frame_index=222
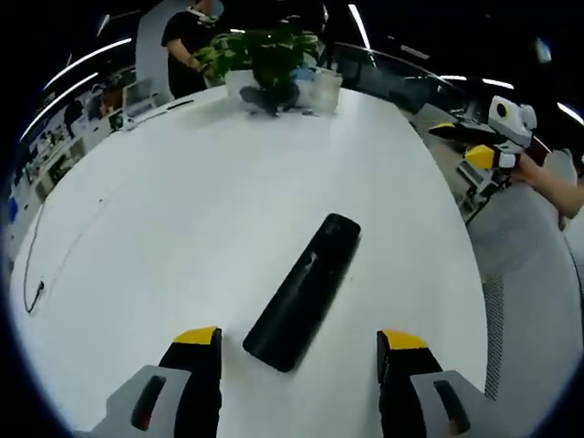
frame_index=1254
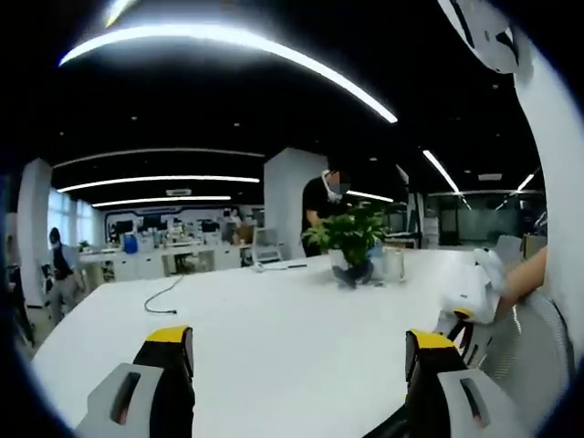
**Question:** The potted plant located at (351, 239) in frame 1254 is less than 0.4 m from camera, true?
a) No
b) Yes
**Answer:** a)

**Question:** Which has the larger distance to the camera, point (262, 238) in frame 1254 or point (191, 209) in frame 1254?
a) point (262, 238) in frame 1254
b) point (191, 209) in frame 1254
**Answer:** b)

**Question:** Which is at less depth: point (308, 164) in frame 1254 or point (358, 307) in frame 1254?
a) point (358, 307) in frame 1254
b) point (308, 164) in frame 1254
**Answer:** a)

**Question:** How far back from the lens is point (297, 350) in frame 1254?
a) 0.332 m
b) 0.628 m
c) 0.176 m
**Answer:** a)

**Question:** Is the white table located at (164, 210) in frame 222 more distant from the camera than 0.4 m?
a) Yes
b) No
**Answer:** b)

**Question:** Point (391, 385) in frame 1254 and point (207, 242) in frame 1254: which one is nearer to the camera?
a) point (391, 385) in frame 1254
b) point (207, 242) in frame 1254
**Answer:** a)

